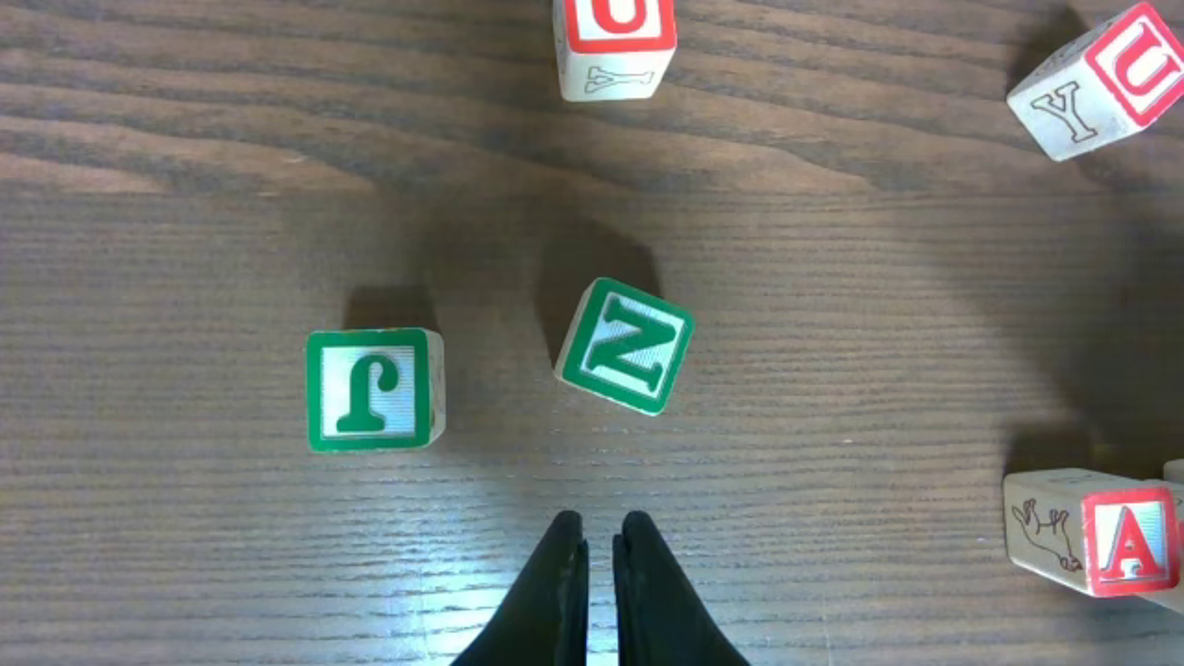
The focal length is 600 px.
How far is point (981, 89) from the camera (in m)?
0.21
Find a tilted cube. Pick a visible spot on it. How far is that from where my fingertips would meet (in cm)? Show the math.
Where the fingertips would meet: pixel (590, 547), depth: about 9.5 cm
Tilted cube: pixel (626, 345), depth: about 15.7 cm
Ahead = object depth - fingertip depth = 15.7 - 9.5 = 6.2 cm
Right of the fingertips: about 0.9 cm
Down from the fingertips: about -3.1 cm
Total distance = sqrt(ahead^2 + right^2 + down^2) = sqrt(6.2^2 + 0.9^2 + (-3.1)^2) = 7.0 cm
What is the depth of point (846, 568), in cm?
19.4
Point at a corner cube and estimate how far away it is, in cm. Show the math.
Pixel: (1101, 86)
Edge pixels: (1070, 41), (1135, 133)
Apparent size = sqrt((1135 - 1070)^2 + (133 - 41)^2) = 113 px
Real size: about 3.7 cm
Distance = focal length * real size / apparent size = 600 * 3.7 / 113 = 19.6 cm
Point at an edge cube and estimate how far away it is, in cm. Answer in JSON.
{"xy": [1109, 541], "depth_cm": 17.2}
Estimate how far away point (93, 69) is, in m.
0.17
